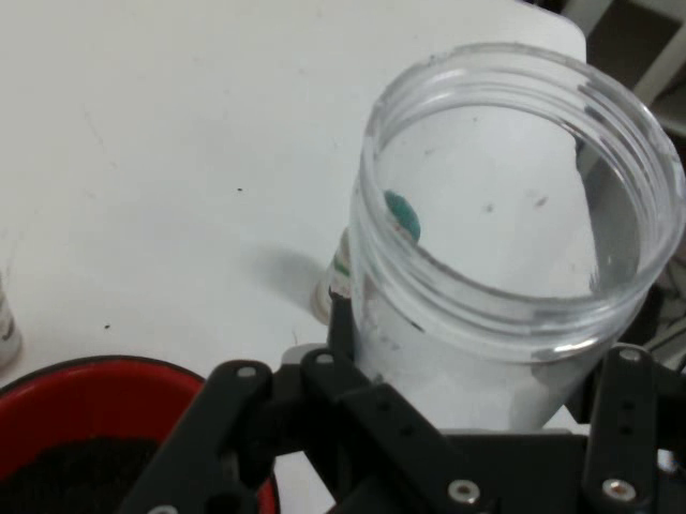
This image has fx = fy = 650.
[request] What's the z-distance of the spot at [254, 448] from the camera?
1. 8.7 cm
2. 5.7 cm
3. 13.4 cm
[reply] 3.
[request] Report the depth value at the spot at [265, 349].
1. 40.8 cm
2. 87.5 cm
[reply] 1.
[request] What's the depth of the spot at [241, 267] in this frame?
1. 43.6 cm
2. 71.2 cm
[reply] 1.
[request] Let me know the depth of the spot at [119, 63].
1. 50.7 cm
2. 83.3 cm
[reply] 1.
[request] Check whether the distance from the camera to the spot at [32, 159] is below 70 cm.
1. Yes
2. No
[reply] 1.
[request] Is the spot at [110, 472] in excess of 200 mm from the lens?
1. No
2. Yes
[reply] 2.
